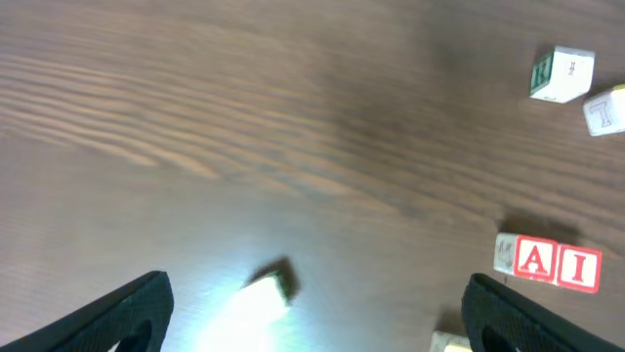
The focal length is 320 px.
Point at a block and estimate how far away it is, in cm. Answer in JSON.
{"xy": [562, 68], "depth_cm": 24.9}
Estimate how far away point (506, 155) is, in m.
0.272
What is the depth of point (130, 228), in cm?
28.6
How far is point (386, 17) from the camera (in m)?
0.296
